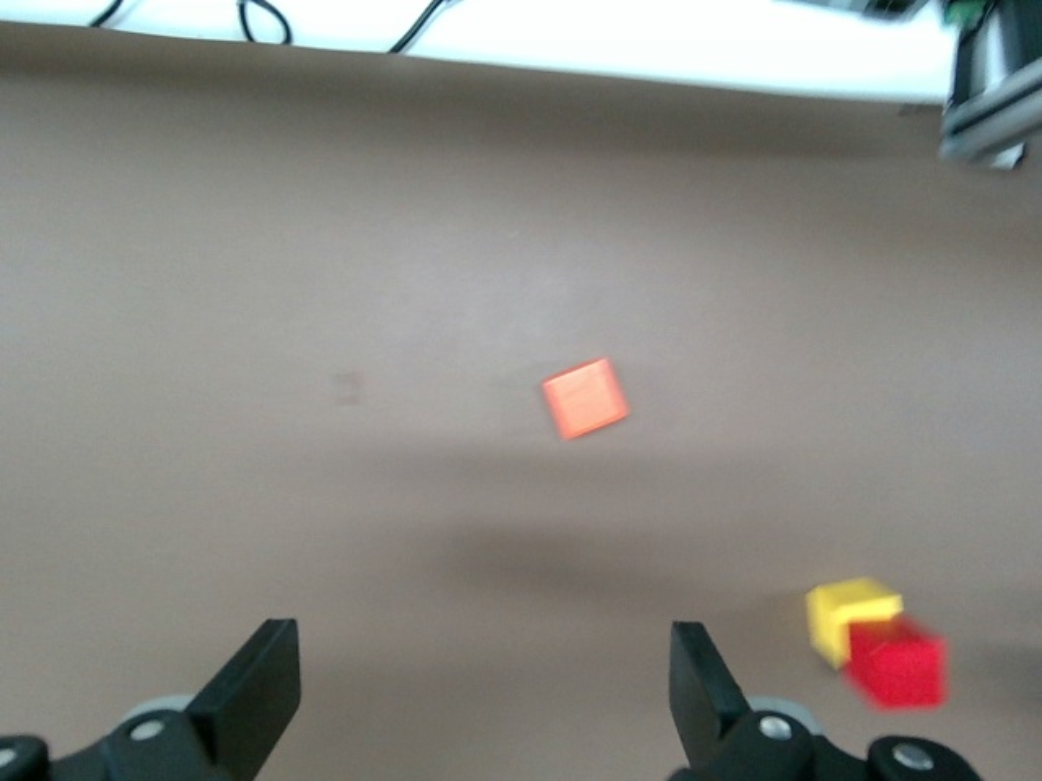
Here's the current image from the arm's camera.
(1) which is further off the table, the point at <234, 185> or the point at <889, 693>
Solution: The point at <889, 693>.
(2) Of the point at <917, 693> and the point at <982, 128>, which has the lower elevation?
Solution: The point at <982, 128>.
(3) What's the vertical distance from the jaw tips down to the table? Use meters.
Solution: 0.386 metres.
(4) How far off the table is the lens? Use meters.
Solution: 0.547 metres.
